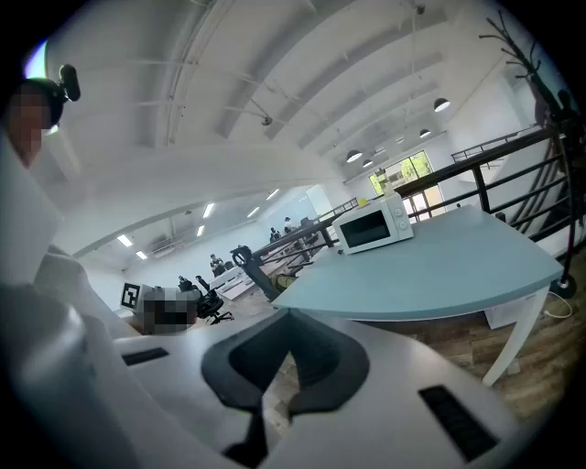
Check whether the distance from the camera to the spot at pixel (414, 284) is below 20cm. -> Nope
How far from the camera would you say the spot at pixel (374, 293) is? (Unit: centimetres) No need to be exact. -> 45cm
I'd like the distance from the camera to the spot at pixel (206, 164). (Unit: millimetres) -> 2142mm
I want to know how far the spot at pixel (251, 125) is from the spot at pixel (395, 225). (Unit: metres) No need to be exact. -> 3.55m
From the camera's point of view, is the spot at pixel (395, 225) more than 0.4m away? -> Yep
